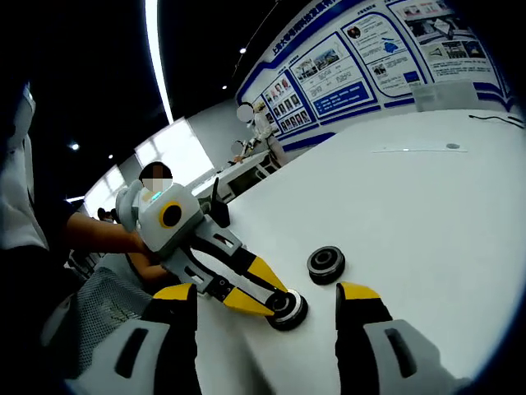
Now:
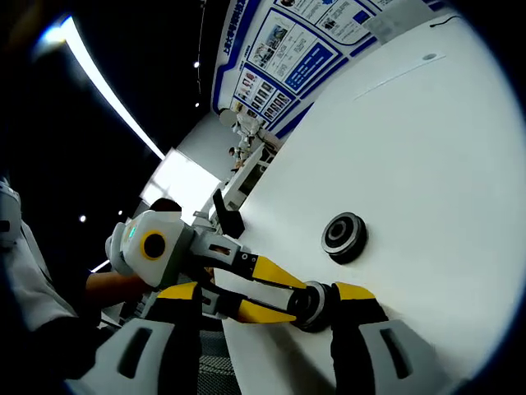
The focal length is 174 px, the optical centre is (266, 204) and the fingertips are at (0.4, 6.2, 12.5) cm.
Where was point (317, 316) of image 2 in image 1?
[291, 317]
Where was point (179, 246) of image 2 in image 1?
[189, 224]
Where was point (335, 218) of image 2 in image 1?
[324, 248]
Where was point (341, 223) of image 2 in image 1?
[328, 253]
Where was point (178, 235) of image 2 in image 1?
[192, 214]
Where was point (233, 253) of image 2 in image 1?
[234, 247]
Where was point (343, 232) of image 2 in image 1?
[327, 260]
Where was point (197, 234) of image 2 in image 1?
[206, 219]
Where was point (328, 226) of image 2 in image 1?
[316, 252]
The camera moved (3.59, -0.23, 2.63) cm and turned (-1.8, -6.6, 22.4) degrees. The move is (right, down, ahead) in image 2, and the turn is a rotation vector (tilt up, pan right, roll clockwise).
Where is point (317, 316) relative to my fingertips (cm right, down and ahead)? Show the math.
In image 1: (291, 317)
Lens distortion: too large to triangulate
Depth ≈ 10.1 cm
Right of the camera ≈ 3.6 cm
Down from the camera ≈ 8.0 cm
From the fingertips = (right, down, depth) − fingertips = (3.6, 8.0, 10.1) − (0.4, 6.2, 12.5) = (3.2, 1.8, -2.4) cm
Between the fingers? no
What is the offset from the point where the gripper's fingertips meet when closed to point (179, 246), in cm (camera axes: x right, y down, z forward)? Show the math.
In image 1: (189, 224)
Lens distortion: too large to triangulate
Depth ≈ 14.7 cm
Right of the camera ≈ -8.2 cm
Down from the camera ≈ 4.0 cm
From the fingertips = (right, down, depth) − fingertips = (-8.2, 4.0, 14.7) − (0.4, 6.2, 12.5) = (-8.6, -2.2, 2.2) cm
Between the fingers? no
